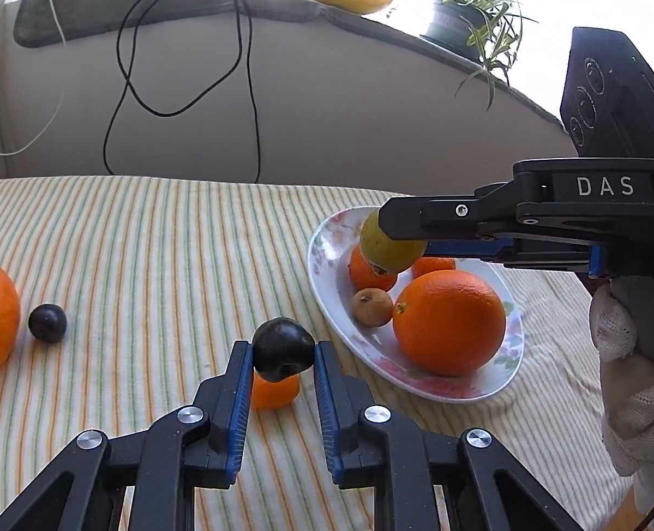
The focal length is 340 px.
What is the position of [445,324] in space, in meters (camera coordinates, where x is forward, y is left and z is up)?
(0.175, -0.066, -0.032)

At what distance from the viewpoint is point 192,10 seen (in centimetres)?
30.3

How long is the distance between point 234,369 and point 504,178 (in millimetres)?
787

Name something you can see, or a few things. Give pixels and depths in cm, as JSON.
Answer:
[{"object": "kumquat", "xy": [274, 391], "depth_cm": 15.6}, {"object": "dark plum", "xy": [282, 350], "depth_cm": 11.2}]

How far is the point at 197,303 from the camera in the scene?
198 millimetres

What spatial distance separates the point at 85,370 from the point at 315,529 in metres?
0.145

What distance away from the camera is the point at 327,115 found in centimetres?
48.0

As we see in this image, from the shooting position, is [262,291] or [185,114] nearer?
[262,291]

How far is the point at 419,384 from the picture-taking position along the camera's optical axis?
0.171 meters

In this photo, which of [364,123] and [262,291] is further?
[364,123]

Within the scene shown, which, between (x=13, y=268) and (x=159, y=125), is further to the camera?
(x=159, y=125)

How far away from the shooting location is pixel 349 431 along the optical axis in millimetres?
75

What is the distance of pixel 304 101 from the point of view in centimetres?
45.2

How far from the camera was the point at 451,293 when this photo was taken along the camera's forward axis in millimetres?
179

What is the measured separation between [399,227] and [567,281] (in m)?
0.385

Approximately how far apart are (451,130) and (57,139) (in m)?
0.664

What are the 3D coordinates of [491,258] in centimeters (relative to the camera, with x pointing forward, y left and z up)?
(16.3, -8.8, 0.4)

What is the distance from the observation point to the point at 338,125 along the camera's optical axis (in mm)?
498
